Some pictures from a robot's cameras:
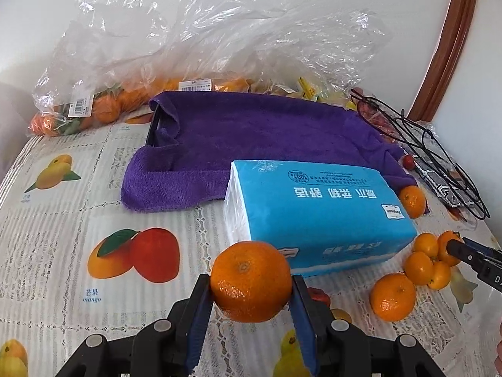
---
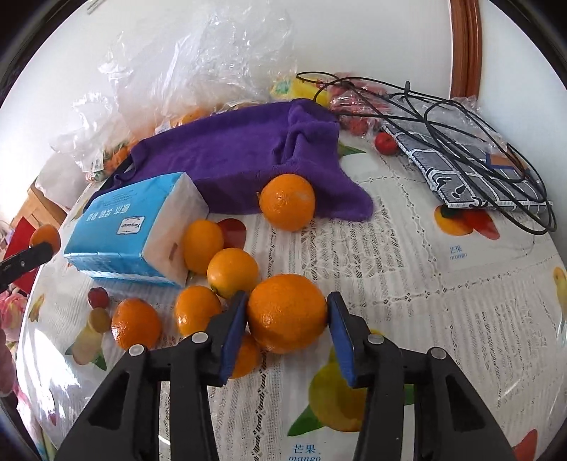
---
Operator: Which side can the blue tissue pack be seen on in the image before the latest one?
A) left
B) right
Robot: B) right
